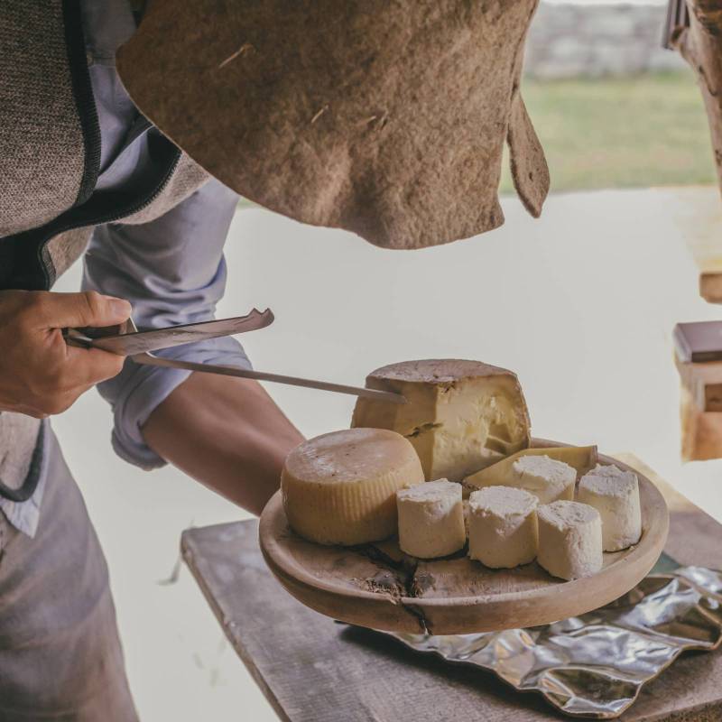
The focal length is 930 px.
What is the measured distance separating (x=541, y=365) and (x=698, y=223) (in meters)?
0.78

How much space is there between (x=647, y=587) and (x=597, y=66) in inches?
322

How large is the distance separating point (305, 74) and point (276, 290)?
345 centimetres

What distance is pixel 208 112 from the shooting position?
0.54 meters

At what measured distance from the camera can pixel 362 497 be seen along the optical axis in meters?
0.92

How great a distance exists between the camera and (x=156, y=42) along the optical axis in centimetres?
55

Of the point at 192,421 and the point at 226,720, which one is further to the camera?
the point at 226,720

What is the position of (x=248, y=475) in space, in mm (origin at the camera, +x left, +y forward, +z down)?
(142, 1179, 144)

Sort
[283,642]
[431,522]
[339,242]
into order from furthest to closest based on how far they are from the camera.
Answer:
[339,242] → [283,642] → [431,522]

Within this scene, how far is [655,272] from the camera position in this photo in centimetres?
404

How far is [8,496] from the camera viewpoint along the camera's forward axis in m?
1.21

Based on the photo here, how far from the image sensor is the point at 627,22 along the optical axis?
8453mm

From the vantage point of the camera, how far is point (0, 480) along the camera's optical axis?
3.93 ft

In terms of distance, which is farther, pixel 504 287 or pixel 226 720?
pixel 504 287

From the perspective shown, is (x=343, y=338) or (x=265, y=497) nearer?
(x=265, y=497)

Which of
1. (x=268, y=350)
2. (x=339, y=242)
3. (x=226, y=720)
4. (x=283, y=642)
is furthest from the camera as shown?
(x=339, y=242)

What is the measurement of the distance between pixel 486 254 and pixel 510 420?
3.36 metres

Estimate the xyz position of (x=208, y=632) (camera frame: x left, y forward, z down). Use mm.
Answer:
(370, 2277, 661)

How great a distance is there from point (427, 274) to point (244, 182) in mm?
3663

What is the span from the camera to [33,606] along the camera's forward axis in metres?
1.30

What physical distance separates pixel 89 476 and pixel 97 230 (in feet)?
5.69

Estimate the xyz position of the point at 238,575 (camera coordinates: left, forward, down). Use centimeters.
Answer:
(16, 126, 29)

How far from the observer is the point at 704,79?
1.10 m
